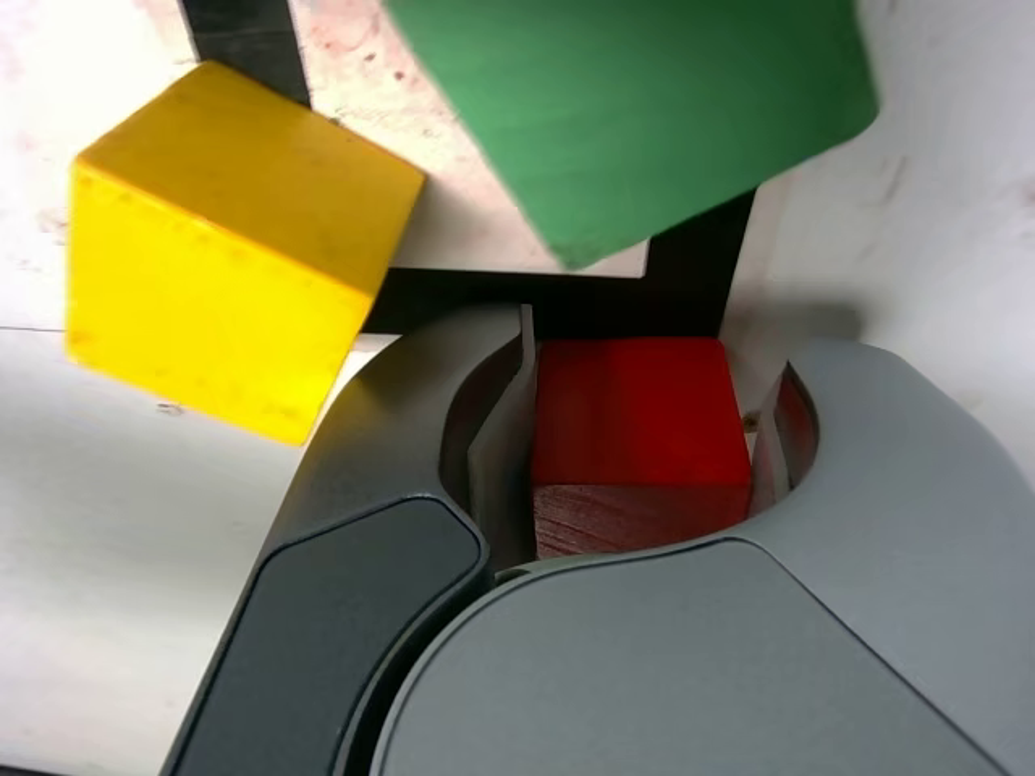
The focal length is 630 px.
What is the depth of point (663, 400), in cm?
11.6
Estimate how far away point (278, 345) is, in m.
0.09
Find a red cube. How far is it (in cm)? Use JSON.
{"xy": [641, 424], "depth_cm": 11.3}
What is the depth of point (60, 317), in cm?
14.4
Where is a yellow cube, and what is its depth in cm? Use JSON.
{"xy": [225, 307], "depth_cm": 8.8}
